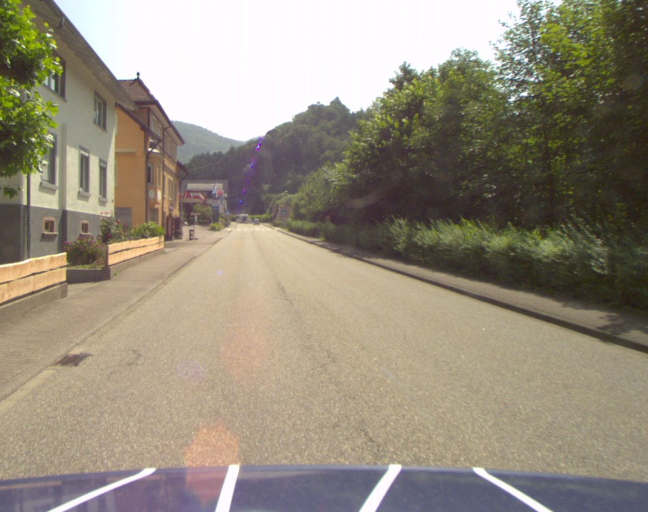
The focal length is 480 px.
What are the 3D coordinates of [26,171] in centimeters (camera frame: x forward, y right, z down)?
(704, -494, -139)

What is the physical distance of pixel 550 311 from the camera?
9.85 metres

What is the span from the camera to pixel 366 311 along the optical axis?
9359 mm

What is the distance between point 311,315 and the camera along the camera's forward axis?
8641mm

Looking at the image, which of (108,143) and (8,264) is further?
(108,143)

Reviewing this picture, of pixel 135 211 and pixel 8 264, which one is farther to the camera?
pixel 135 211

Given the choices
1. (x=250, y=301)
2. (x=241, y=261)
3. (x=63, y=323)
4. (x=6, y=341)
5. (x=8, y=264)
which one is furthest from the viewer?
(x=241, y=261)

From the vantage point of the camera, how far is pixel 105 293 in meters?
10.6

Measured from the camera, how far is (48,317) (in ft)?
24.5

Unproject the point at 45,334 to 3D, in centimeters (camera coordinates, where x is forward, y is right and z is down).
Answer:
(651, -416, 118)

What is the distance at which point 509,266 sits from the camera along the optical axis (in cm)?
1214

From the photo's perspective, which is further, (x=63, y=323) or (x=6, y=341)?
(x=63, y=323)

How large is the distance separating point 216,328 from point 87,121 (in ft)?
44.0

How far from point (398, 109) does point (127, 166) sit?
15.7 m

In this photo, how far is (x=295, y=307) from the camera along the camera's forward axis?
9.42 metres

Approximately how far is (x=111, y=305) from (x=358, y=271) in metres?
9.78

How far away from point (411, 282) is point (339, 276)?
206cm

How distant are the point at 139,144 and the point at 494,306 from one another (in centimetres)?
2226

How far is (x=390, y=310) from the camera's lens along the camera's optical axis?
961 centimetres

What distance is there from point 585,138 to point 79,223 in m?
15.0

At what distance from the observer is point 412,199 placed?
25456 millimetres

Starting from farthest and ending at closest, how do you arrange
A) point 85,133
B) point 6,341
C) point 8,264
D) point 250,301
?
point 85,133 → point 8,264 → point 250,301 → point 6,341

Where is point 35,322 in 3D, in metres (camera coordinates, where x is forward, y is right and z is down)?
(7.07, -4.71, 1.10)
